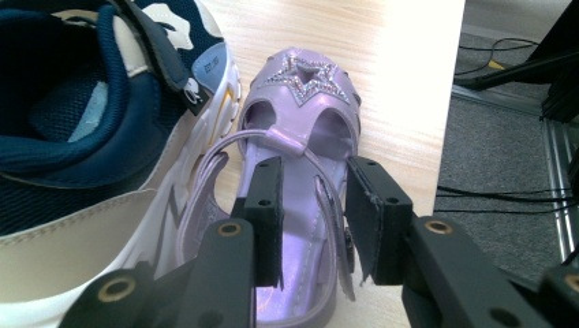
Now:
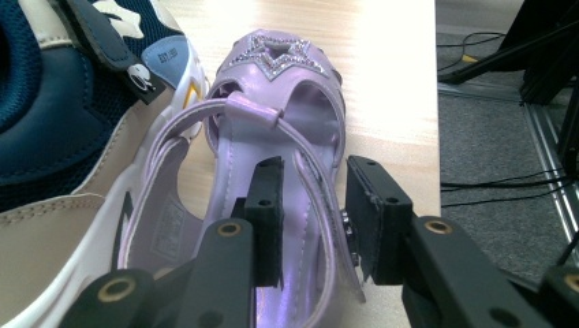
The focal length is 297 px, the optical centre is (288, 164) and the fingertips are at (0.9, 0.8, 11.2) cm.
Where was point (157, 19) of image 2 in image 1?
[204, 28]
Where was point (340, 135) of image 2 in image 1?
[353, 152]
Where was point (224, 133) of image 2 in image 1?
[252, 139]
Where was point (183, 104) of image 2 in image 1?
[219, 108]
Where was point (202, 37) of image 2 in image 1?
[237, 36]
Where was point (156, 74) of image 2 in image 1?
[201, 84]
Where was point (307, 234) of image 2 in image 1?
[314, 238]
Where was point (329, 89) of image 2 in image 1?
[349, 116]
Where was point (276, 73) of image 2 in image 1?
[305, 99]
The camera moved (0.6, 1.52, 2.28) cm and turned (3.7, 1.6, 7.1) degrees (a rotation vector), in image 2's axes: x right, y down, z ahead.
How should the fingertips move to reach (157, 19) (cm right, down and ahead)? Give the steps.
In image 1: (204, 28)
Lens distortion: small
Corrected for the turn = (204, 28) rotated by (-3.7, -1.6, -7.1) degrees = (182, 61)
Disparity in y = 61 - 19 = 42 px
Pixels from centre = 61 - 164 = -103 px
Depth = (focal length * move down - pixels from centre * move ahead) / disparity = (297 * 1.52 - (-103) * 2.28) / 42 = (451.44 - (-234.84)) / 42 = 686.28 / 42 = 16.3 cm
Right of the camera = (x - centre x) * depth / focal length = (157 - 288) * 16.3 / 297 = -7.2 cm
Down from the camera = (y - centre y) * depth / focal length = (19 - 164) * 16.3 / 297 = -8.0 cm
From the fingertips = (right, down, depth) - fingertips = (-7.2, -8.0, 16.3) - (0.9, 0.8, 11.2) = (-8.1, -8.8, 5.1) cm
Is that point where the fingertips would close? no
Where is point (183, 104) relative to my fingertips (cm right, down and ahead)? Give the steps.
In image 1: (219, 108)
Lens distortion: small
Corrected for the turn = (219, 108) rotated by (-3.7, -1.6, -7.1) degrees = (206, 137)
Disparity in y = 137 - 104 = 33 px
Pixels from centre = 137 - 164 = -27 px
Depth = (focal length * move down - pixels from centre * move ahead) / disparity = (297 * 1.52 - (-27) * 2.28) / 33 = (451.44 - (-61.56)) / 33 = 513 / 33 = 15.5 cm
Right of the camera = (x - centre x) * depth / focal length = (183 - 288) * 15.5 / 297 = -5.5 cm
Down from the camera = (y - centre y) * depth / focal length = (104 - 164) * 15.5 / 297 = -3.1 cm
From the fingertips = (right, down, depth) - fingertips = (-5.5, -3.1, 15.5) - (0.9, 0.8, 11.2) = (-6.4, -3.9, 4.3) cm
Is that point where the fingertips would close? no
